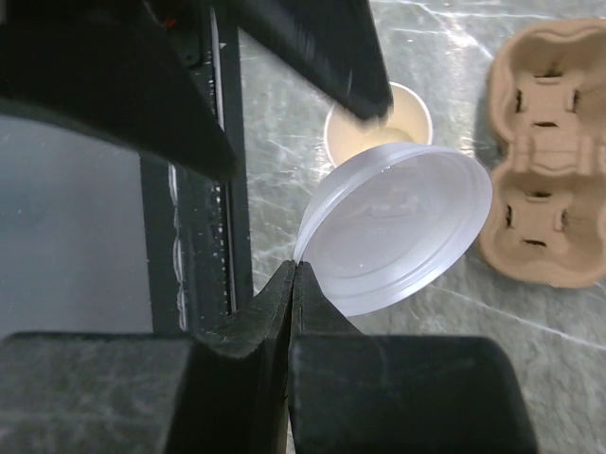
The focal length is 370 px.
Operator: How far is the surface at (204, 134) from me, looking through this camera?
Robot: 0.156 meters or so.
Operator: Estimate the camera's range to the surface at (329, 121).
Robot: Its depth is about 0.316 meters.
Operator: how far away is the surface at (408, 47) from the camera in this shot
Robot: Roughly 0.402 meters from the viewpoint.
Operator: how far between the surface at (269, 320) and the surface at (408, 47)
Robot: roughly 0.398 meters
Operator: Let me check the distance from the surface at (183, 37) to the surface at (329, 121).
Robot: Straight line: 0.289 meters.
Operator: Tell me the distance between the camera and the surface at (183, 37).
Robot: About 0.479 meters from the camera.
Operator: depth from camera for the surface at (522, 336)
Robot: Roughly 0.371 meters.
